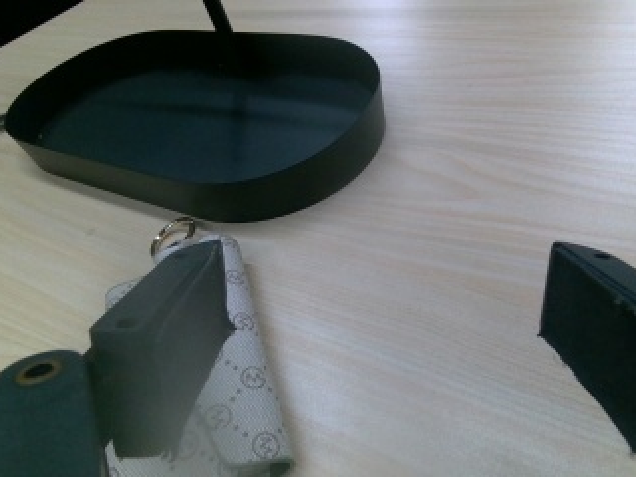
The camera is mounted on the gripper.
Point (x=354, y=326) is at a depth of 0.18 m.
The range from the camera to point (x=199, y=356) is 0.09 m.
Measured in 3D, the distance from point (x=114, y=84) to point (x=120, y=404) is 0.39 m.
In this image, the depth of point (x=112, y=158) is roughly 0.31 m.
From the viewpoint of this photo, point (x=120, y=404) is 0.07 m away.
